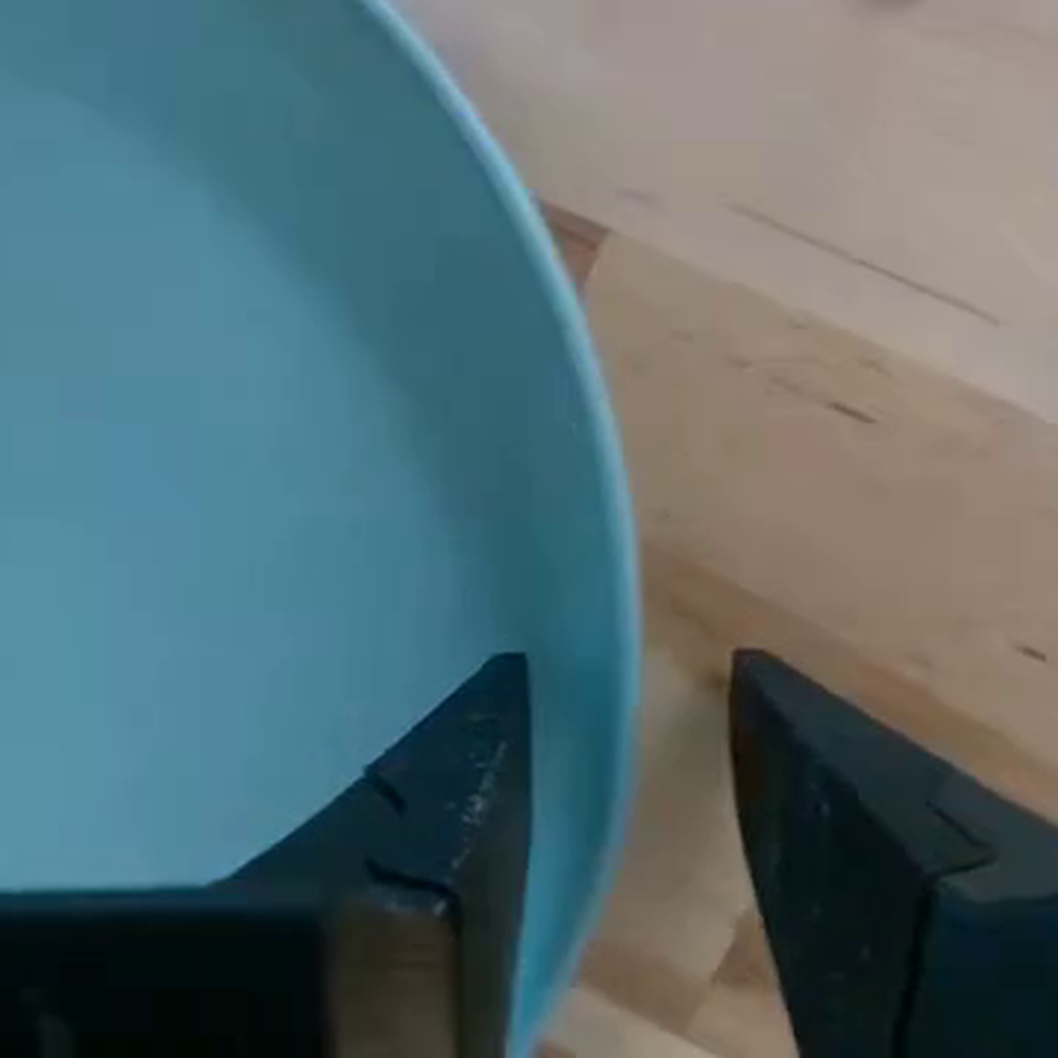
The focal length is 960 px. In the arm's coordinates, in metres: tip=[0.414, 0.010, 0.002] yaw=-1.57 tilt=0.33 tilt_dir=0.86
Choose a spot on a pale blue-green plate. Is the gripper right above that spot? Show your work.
Pale blue-green plate: pixel (107, 459)
Spot straight below the gripper: (636, 691)
Error right in the picture ≈ -0.070 m
Error up in the picture ≈ 0.025 m
Picture right, in the arm's axes = (cos(yaw), sin(yaw)) = (cos(-1.57), sin(-1.57)) = (0.001, -1.000)
Picture up, in the arm's axes = (-sin(yaw), cos(yaw)) = (1.000, 0.001)
Move = error right × picture right + error up × picture up = -0.070 × (0.001, -1.000) + 0.025 × (1.000, 0.001) = (0.025, 0.070) m
Target = tip + move = (0.414, 0.010) + (0.025, 0.070) = (0.439, 0.080) m
Length of the move = √(0.025² + 0.070²) = 0.074 m
Lined up (within 0.02 m)? 0.074 ≥ 0.02, so no
